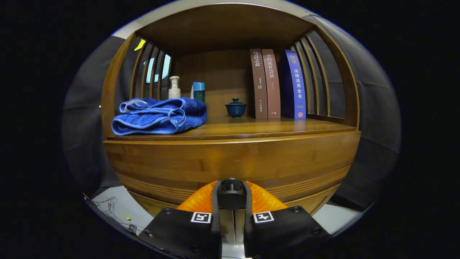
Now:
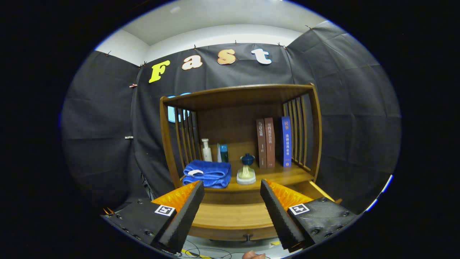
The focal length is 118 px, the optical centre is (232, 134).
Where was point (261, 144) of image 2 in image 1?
[257, 77]
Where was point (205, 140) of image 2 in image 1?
[174, 77]
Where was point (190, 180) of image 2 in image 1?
[121, 119]
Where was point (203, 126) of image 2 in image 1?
[179, 71]
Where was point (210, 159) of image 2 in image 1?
hidden
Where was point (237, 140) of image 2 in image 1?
[221, 87]
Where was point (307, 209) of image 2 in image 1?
on the gripper
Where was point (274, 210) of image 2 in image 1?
on the gripper
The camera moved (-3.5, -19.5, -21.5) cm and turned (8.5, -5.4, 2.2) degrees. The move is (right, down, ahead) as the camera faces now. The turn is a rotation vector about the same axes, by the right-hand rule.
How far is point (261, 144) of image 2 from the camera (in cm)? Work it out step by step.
Same point in image 1: (257, 77)
Lens distortion: too large to triangulate
Depth by eye ≈ 53.3 cm
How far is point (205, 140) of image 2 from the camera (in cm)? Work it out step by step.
Same point in image 1: (174, 77)
Lens distortion: too large to triangulate
Depth by eye ≈ 58.0 cm
